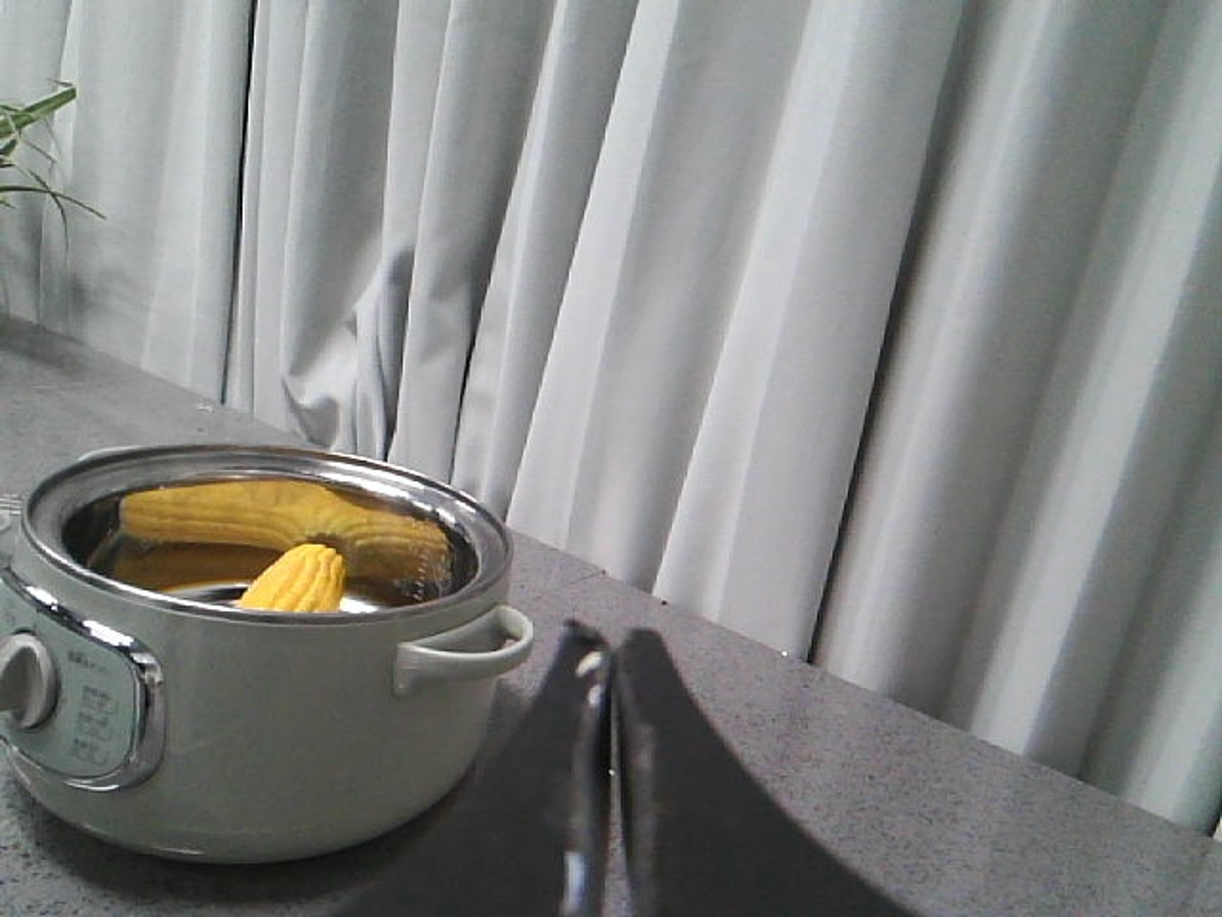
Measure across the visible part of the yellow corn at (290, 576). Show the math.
True span ≈ 4.8 cm
Edge pixels: (256, 576), (344, 576)
Apparent span = 344 − 256 = 88 px
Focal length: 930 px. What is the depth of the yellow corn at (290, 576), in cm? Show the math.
Depth = focal length × true span / apparent span = 930 × 4.8 / 88 = 50.7 cm
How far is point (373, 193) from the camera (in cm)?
104.7
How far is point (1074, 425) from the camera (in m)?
0.678
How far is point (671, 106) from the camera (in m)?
0.779
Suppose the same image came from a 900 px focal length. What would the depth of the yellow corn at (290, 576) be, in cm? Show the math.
Depth = focal length × true span / apparent span = 900 × 4.8 / 88 = 49.1 cm
